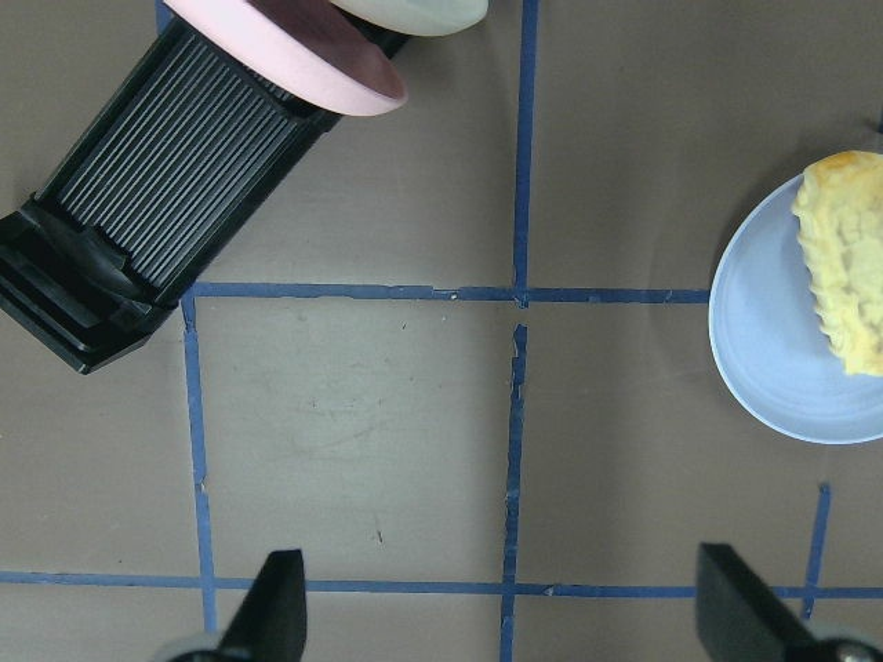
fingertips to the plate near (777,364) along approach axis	0.305 m
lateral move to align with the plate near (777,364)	right: 0.225 m
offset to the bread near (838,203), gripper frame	right: 0.226 m / up: 0.110 m / forward: 0.245 m
